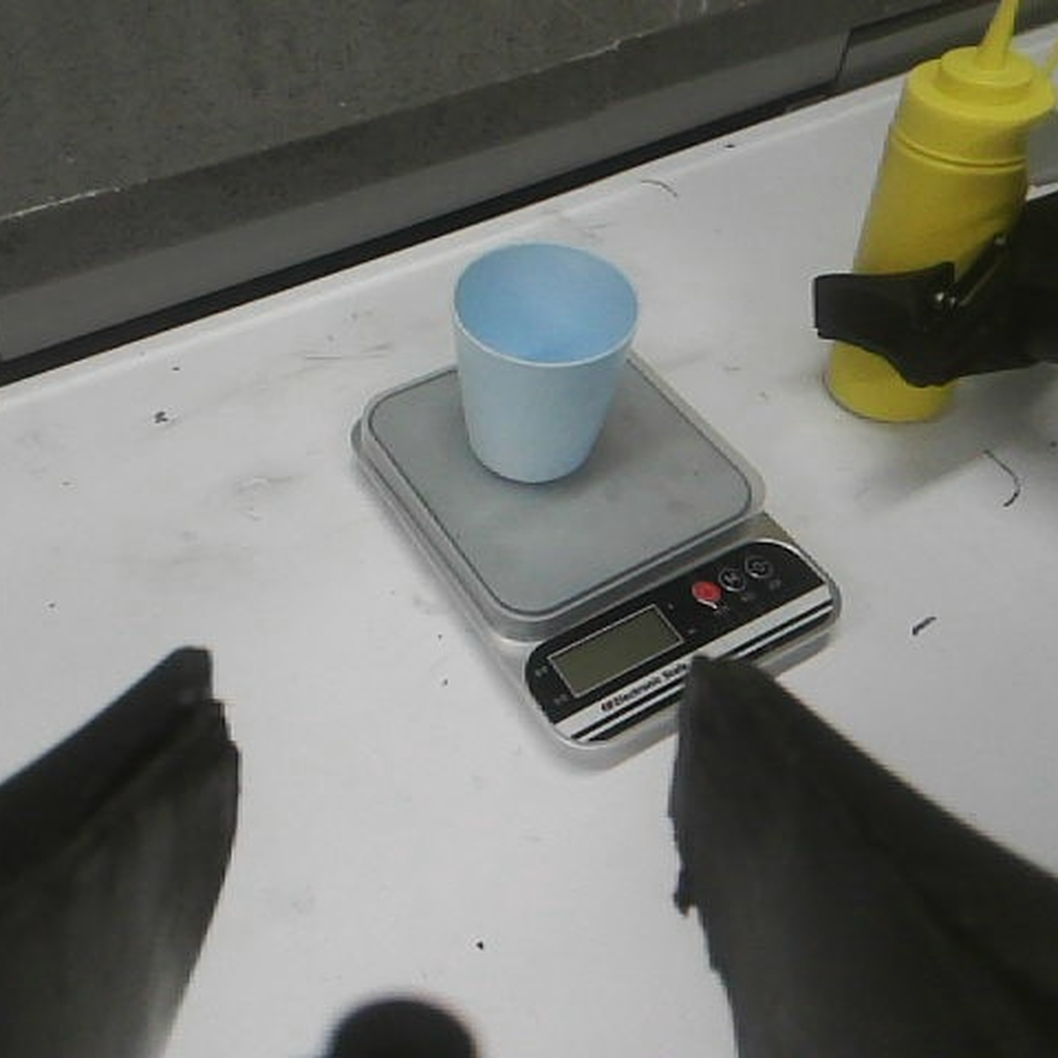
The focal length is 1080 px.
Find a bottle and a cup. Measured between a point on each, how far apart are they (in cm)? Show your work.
Bottle: pixel (953, 177), depth ≈ 44.9 cm
Cup: pixel (545, 314), depth ≈ 46.1 cm
Gap across the image ≈ 17.5 cm
Depth gap = 46.1 - 44.9 = 1.2 cm
Distance = sqrt(gap across the image^2 + depth gap^2) = sqrt(17.5^2 + 1.2^2) = 17.5 cm
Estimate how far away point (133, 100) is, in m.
0.56
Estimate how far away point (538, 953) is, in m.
0.38
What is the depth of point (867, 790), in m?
0.09
